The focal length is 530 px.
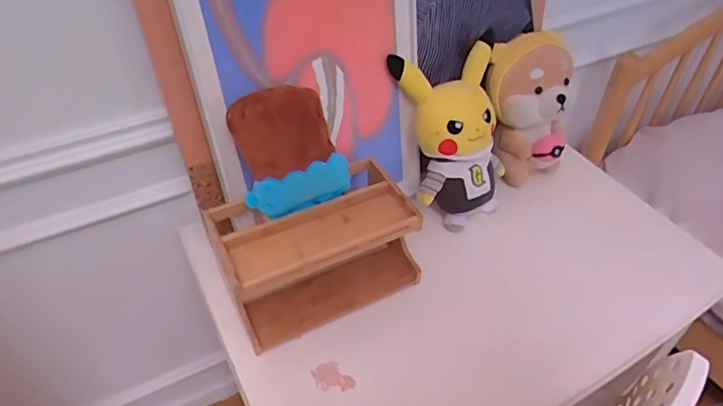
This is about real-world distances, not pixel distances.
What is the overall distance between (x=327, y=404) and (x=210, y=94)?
0.521 metres

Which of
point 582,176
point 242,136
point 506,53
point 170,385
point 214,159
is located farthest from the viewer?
point 170,385

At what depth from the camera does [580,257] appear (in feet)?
3.653

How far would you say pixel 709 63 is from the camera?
1.697m

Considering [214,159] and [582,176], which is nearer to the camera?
[214,159]

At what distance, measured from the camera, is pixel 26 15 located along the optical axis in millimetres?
769

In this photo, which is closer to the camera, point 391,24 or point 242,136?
point 242,136

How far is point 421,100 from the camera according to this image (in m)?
0.972

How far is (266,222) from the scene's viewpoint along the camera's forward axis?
33.13 inches

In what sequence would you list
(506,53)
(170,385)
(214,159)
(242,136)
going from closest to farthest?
(242,136), (214,159), (506,53), (170,385)

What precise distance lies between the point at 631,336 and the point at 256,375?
744mm

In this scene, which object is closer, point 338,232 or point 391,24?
point 338,232

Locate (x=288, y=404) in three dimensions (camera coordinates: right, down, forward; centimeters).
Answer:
(-11.1, 30.7, 80.0)

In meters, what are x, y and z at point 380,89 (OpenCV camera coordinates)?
(0.035, -0.211, 0.981)

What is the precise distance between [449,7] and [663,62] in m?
0.803

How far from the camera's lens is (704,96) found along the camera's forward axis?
188.8cm

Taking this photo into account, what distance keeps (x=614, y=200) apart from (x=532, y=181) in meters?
0.168

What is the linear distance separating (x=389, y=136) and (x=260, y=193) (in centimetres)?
31.7

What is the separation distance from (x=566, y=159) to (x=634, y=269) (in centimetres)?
26.9

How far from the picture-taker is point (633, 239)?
1086 mm

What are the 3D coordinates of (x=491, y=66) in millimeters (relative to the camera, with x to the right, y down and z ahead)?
(252, -266, 1021)

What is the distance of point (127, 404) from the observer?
136.5cm

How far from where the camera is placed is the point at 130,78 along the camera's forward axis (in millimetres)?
844
